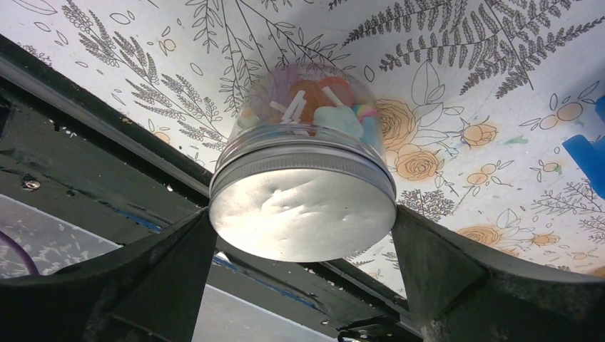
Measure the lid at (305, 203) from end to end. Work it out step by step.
Actual size: about 7.3 cm
Opposite edges: (210, 203), (394, 203)
Size in the image = 394 - 210 = 184 px
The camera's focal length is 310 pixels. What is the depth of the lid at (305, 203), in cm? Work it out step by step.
Distance = focal length * actual size / size in the image = 310 * 7.3 / 184 = 12.3 cm
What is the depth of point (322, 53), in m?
0.150
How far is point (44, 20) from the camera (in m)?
0.149
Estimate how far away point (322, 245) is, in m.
0.140
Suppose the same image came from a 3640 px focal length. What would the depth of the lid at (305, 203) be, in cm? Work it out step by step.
Distance = focal length * actual size / size in the image = 3640 * 7.3 / 184 = 144.4 cm
